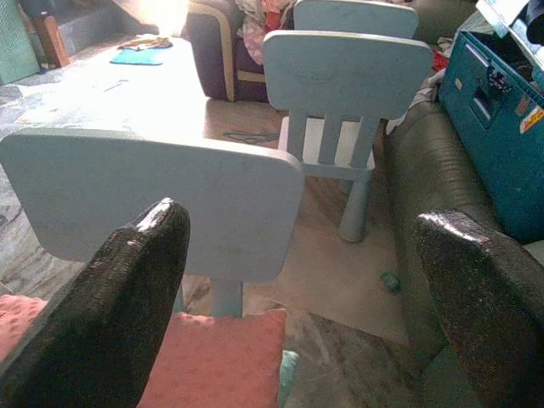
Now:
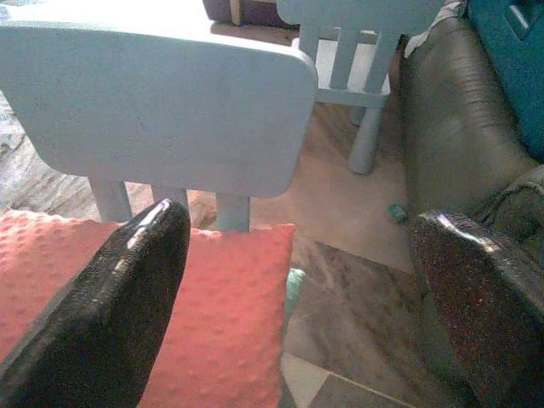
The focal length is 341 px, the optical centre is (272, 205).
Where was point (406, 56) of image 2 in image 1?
[388, 133]
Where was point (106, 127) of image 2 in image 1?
[108, 219]
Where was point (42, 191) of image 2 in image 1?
[35, 264]
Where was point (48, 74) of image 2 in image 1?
[58, 173]
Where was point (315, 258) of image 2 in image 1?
[310, 331]
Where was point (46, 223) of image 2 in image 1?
[40, 310]
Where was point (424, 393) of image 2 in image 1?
out of view
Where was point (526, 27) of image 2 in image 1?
[489, 118]
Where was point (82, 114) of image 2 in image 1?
[85, 207]
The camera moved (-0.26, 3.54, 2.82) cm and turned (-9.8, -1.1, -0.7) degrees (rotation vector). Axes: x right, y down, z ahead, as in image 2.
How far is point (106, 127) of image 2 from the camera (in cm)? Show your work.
Match in image 1: (108, 219)
Lens distortion: small
Without the rotation = (108, 219) rotated by (9.8, 1.1, 0.7) degrees = (115, 159)
Shift in y = 159 - 127 = 32 px
Pixels from centre = 159 - 205 = -46 px
Depth = (focal length * move down - pixels from centre * move ahead) / shift = (341 * 3.54 - (-46) * 2.82) / 32 = (1207.14 - (-129.72)) / 32 = 1336.86 / 32 = 41.8 cm
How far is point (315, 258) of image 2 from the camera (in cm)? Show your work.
Match in image 1: (310, 331)
Lens distortion: small
Without the rotation = (310, 331) rotated by (9.8, 1.1, 0.7) degrees = (314, 269)
Shift in y = 269 - 258 = 11 px
Pixels from centre = 269 - 205 = 64 px
Depth = (focal length * move down - pixels from centre * move ahead) / shift = (341 * 3.54 - 64 * 2.82) / 11 = (1207.14 - 180.48) / 11 = 1026.66 / 11 = 93.3 cm
